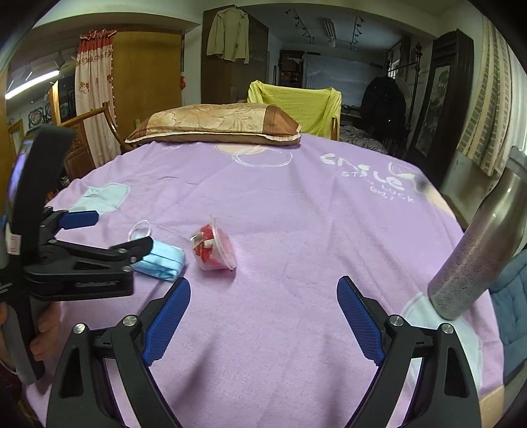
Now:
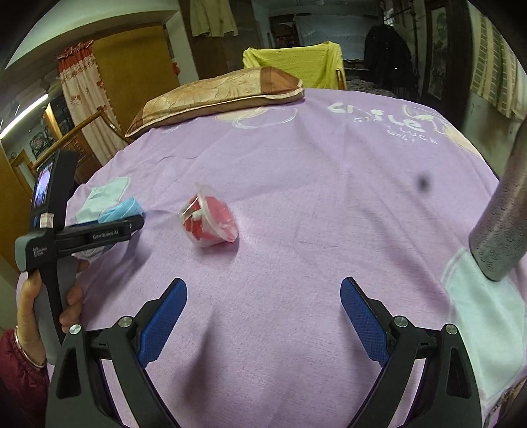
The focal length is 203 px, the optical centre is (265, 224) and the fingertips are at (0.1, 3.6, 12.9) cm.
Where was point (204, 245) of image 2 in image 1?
[206, 268]
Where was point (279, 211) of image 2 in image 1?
[271, 249]
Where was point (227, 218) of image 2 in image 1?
[229, 249]
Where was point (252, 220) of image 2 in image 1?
[249, 253]
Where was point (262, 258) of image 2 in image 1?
[256, 286]
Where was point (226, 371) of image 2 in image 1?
[223, 375]
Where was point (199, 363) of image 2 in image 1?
[199, 368]
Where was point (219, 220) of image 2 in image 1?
[225, 250]
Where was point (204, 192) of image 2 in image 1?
[216, 224]
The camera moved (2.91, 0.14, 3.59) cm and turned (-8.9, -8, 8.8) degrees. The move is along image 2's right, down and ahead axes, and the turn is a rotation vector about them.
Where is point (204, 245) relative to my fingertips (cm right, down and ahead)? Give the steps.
Same point in image 1: (206, 268)
Lens distortion: small
With the camera's turn undone = (206, 268) rotated by (8.9, 8, -8.8) degrees = (241, 241)
Shift in x = 241 − 204 = 37 px
Pixels from centre = 241 − 265 = -24 px
Depth = (focal length × move right − pixels from centre × move ahead) ÷ shift = (203 × 2.91 − (-24) × 3.59) ÷ 37 = (590.73 − (-86.16)) ÷ 37 = 676.89 ÷ 37 = 18.3 cm
Right of the camera ≈ -5.7 cm
Down from the camera ≈ 1.9 cm
Offset = (right, down, depth) − fingertips = (-5.7, 1.9, 18.3) − (0.1, 3.6, 12.9) = (-5.8, -1.7, 5.4) cm
Between the fingers? no
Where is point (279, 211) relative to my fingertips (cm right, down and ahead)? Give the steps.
Same point in image 1: (271, 249)
Lens distortion: small
With the camera's turn undone = (271, 249) rotated by (8.9, 8, -8.8) degrees = (301, 214)
Shift in x = 301 − 279 = 22 px
Pixels from centre = 301 − 265 = 36 px
Depth = (focal length × move right − pixels from centre × move ahead) ÷ shift = (203 × 2.91 − 36 × 3.59) ÷ 22 = (590.73 − 129.24) ÷ 22 = 461.49 ÷ 22 = 21.0 cm
Right of the camera = (x − centre x) × depth ÷ focal length = (279 − 265) × 21.0 ÷ 203 = 1.4 cm
Down from the camera = (y − centre y) × depth ÷ focal length = (211 − 224) × 21.0 ÷ 203 = -1.3 cm
Offset = (right, down, depth) − fingertips = (1.4, -1.3, 21.0) − (0.1, 3.6, 12.9) = (1.3, -4.9, 8.1) cm
Between the fingers? no
